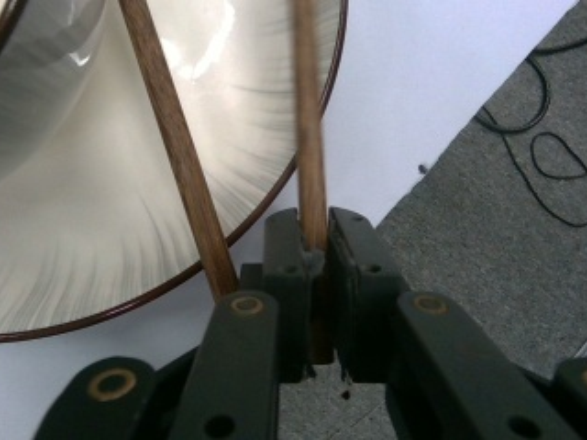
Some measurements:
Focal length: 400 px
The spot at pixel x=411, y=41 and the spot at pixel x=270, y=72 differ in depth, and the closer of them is the spot at pixel x=270, y=72.
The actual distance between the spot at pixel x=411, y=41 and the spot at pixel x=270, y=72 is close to 5.6 cm.
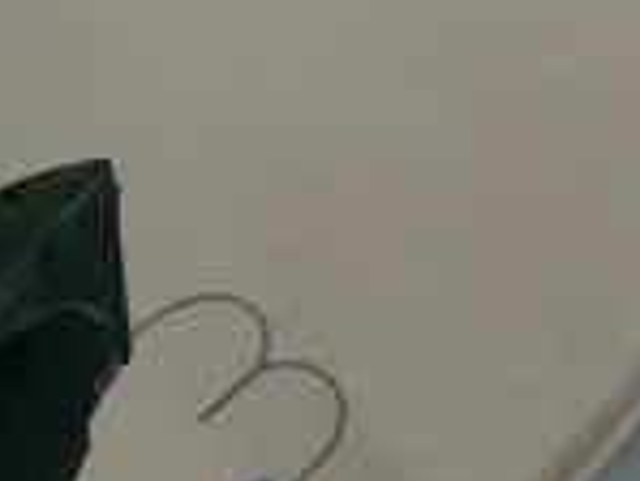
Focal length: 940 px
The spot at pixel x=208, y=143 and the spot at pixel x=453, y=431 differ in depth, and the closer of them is the spot at pixel x=453, y=431.
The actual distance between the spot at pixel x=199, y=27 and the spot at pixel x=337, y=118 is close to 4.8 cm.
